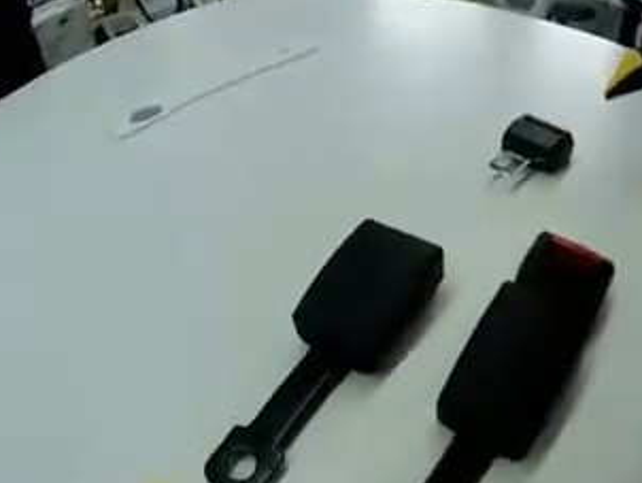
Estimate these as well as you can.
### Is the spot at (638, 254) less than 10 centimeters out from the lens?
nope

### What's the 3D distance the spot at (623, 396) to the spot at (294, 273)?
19.6 centimeters

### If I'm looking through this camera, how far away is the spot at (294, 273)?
26.6 centimeters

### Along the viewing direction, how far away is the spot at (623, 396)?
18.1 centimeters

